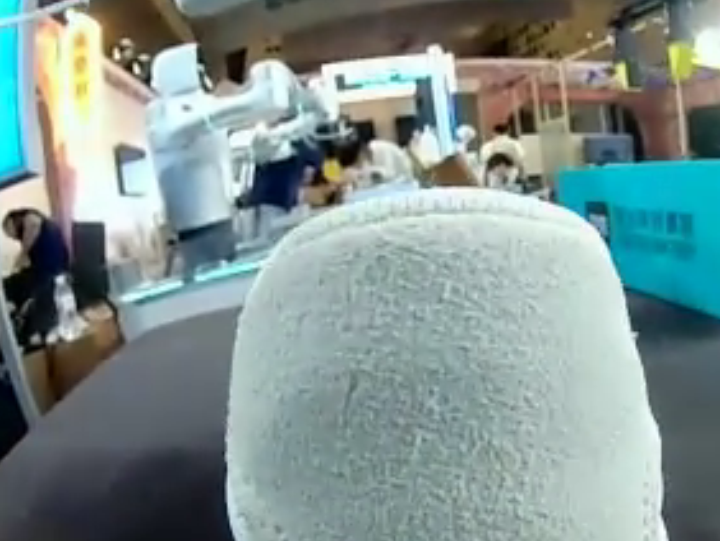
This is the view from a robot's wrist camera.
Depth estimate for the surface at <113, 67>, please. Report lengths in meters. Use a full sentence.
The surface at <113, 67> has a depth from the camera of 5.27 m.
What is the distance between the surface at <598, 116> and the surface at <26, 384>, measured point to point in meters? Use a full sentence.
The surface at <598, 116> and the surface at <26, 384> are 6.33 m apart.
Can you tell how far the surface at <471, 519> is from the camera in meters? Use a full sentence.
Looking through the camera, the surface at <471, 519> is about 0.05 m away.
Depth of the surface at <269, 136> from the viewer in meters? Use a full sentence.
The camera is separated from the surface at <269, 136> by 2.72 m.
Checking: how far is the surface at <180, 521> from my camera right now in meters? Use a full sentence.
The surface at <180, 521> appears at a camera distance of 0.23 m.
Report the point-to-point distance between the surface at <180, 521> and the surface at <113, 67>. Report lengths in meters. Use a full sentence.
A straight line from the surface at <180, 521> to the surface at <113, 67> would be 6.24 m long.
How much distance separates the camera from the surface at <26, 384> in meters? Use a full sentence.
The scene depth at the surface at <26, 384> is 1.33 m.
Need the closer of the surface at <11, 350> and the surface at <598, 116> to the camera. Use a full sentence.
Looking at the surface at <11, 350> and the surface at <598, 116>, what sits nearer the lens is the surface at <11, 350>.
